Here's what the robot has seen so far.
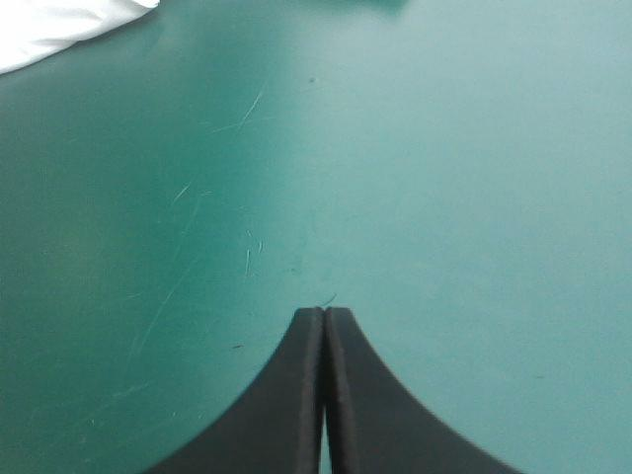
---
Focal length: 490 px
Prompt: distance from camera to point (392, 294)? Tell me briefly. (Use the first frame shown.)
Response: Point (392, 294) appears at a camera distance of 0.221 m.

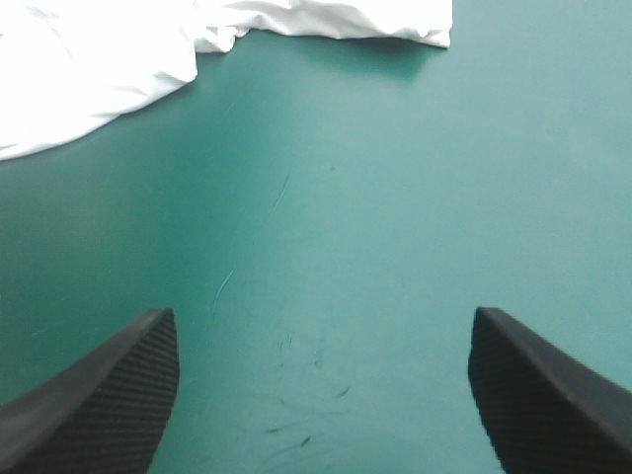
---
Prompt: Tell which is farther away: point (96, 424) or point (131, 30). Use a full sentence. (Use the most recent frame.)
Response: Of point (96, 424) and point (131, 30), the one farther from the camera is point (131, 30).

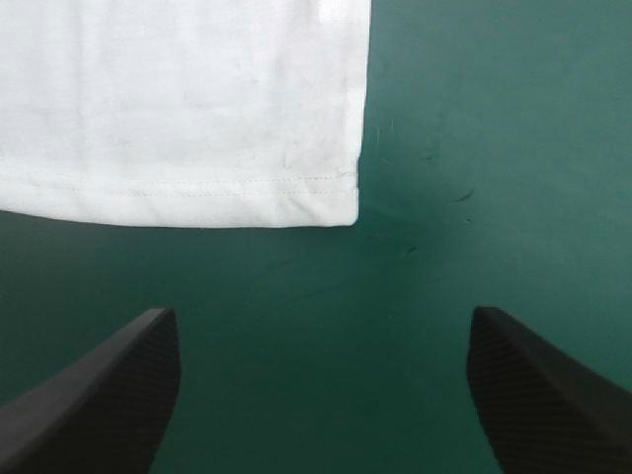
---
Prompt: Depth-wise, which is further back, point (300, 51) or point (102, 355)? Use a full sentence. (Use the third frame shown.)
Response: Depth comparison of point (300, 51) and point (102, 355): the farther is point (300, 51).

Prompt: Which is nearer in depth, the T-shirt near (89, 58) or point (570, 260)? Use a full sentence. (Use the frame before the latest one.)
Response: Comparing the T-shirt near (89, 58) with point (570, 260), the nearer to the camera is point (570, 260).

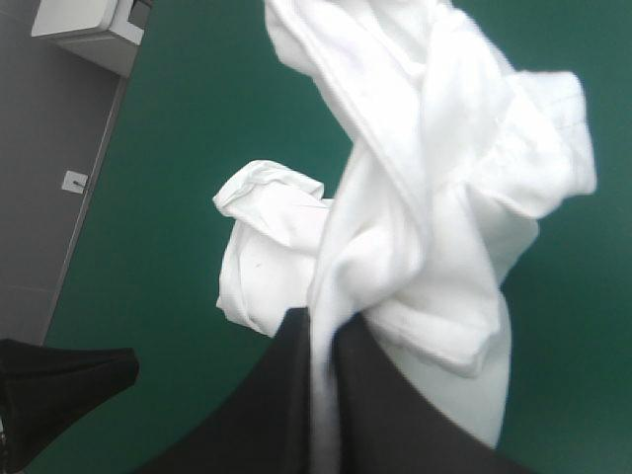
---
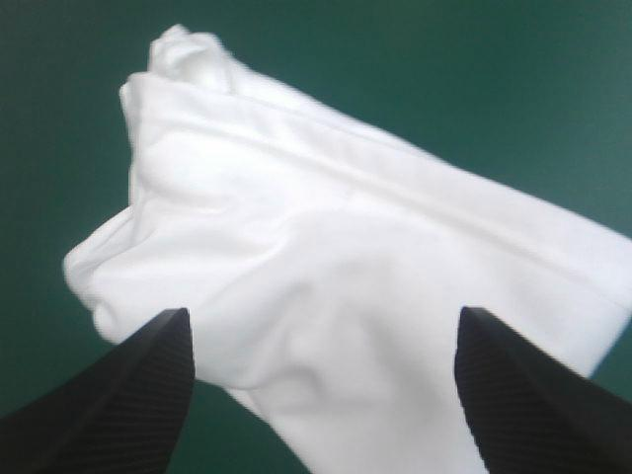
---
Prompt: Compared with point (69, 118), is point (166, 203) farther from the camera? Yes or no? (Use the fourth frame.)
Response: No.

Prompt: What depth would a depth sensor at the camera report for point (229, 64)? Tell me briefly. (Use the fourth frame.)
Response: Along the camera's viewing axis, point (229, 64) is 0.597 m out.

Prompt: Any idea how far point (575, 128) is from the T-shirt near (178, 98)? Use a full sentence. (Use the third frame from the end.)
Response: Going straight from point (575, 128) to the T-shirt near (178, 98) covers 0.169 m.

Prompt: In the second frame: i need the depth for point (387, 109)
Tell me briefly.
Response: Point (387, 109) appears at a camera distance of 0.392 m.

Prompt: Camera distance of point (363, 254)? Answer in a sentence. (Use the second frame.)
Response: The distance from the camera to point (363, 254) comes out to 0.328 m.

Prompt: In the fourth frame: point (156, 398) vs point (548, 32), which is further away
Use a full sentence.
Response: Comparing point (156, 398) with point (548, 32), the object at greater depth is point (156, 398).

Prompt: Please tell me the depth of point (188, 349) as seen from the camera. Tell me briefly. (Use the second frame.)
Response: The distance between the lens and point (188, 349) is 0.298 m.

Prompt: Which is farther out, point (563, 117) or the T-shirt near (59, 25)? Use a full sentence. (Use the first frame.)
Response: From the camera's viewpoint, the farther of point (563, 117) and the T-shirt near (59, 25) is the T-shirt near (59, 25).

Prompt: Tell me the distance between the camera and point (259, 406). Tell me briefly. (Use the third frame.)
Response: Point (259, 406) sits 0.235 m from the camera.

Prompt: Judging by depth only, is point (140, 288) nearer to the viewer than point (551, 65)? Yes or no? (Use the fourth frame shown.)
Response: No.

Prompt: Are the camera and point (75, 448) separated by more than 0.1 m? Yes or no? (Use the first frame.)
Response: Yes.

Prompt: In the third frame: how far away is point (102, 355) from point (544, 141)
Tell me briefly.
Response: The distance of point (544, 141) from point (102, 355) is about 0.185 m.

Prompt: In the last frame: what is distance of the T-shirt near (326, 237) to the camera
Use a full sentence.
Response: The range from the camera to the T-shirt near (326, 237) is 0.253 m.

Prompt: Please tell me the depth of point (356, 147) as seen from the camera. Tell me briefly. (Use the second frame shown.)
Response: Along the camera's viewing axis, point (356, 147) is 0.373 m out.

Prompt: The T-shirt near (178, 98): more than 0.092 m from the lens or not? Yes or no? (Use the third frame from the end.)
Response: Yes.

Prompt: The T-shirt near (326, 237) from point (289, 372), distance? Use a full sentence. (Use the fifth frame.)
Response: As the crow flies, the T-shirt near (326, 237) to point (289, 372) is 0.072 m.

